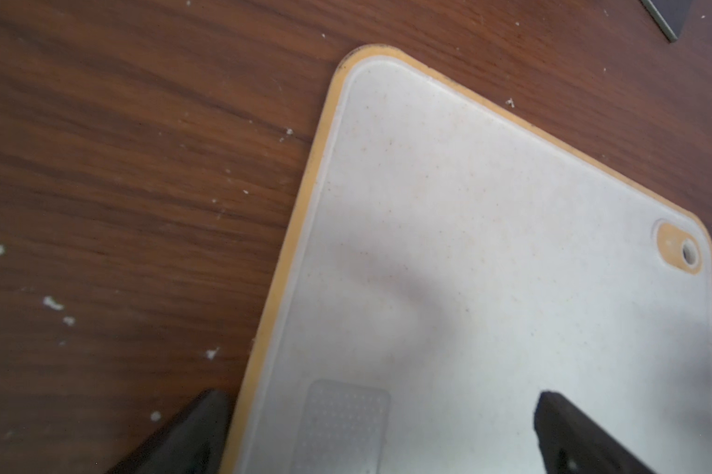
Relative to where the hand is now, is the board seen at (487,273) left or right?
Right.

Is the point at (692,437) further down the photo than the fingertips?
Yes.

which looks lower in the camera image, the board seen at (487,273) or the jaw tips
The jaw tips.

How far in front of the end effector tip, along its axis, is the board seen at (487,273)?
4.8 cm.

